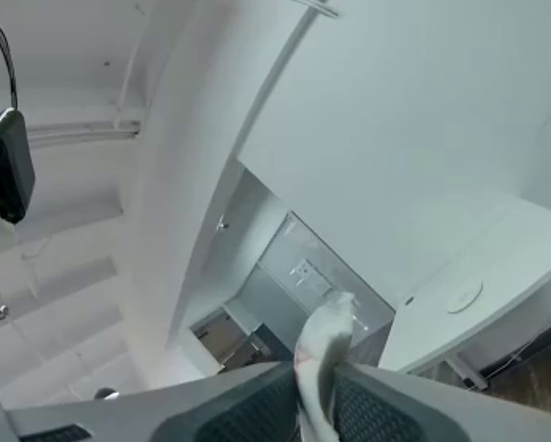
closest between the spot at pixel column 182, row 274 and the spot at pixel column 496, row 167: The spot at pixel column 496, row 167
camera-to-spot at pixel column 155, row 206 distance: 2.40 m
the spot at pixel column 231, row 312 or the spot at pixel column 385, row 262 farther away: The spot at pixel column 231, row 312
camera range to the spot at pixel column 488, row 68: 0.71 m
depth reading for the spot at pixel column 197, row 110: 1.73 m
